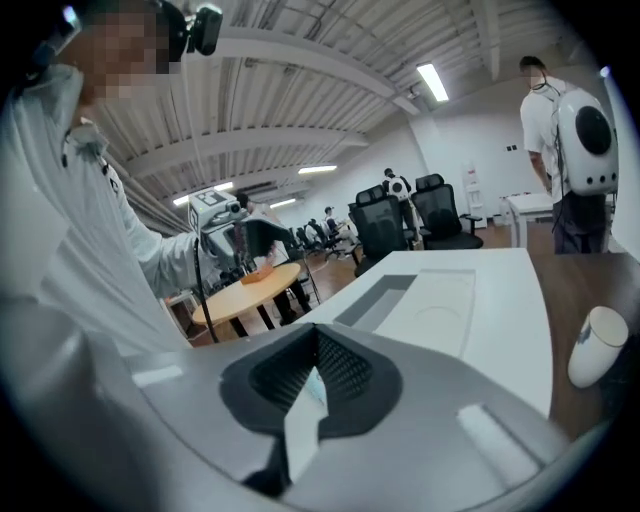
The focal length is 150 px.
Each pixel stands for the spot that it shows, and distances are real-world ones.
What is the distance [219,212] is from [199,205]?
0.129 ft

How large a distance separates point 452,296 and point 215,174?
13.701 feet

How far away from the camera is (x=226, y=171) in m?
2.924

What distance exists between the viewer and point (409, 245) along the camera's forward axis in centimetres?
122.4

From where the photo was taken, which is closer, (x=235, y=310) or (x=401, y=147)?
(x=235, y=310)

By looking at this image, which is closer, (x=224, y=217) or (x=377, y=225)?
(x=224, y=217)

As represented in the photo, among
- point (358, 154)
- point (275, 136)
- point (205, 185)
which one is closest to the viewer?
point (275, 136)

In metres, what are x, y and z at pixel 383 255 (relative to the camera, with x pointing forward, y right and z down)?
(1.508, 0.664, 0.025)

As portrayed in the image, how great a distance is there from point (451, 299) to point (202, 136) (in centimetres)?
329.3

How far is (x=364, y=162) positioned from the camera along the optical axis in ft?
12.174

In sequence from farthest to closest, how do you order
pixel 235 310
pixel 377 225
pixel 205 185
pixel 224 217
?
pixel 205 185, pixel 377 225, pixel 235 310, pixel 224 217

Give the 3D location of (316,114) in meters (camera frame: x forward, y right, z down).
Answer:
(2.316, -0.067, -2.686)

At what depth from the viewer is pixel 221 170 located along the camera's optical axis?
2.801 metres

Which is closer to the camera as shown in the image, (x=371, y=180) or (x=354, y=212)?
(x=354, y=212)

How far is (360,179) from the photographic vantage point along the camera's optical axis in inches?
155.86

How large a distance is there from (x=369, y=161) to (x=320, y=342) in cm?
450.8

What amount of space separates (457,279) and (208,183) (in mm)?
4479

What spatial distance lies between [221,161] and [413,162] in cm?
414.0

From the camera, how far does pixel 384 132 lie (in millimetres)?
2985

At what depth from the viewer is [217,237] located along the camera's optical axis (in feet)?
0.725

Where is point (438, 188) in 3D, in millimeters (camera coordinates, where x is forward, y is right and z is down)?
(1361, 1328, -725)

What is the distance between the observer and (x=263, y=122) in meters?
2.098

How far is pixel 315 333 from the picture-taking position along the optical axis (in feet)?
0.317
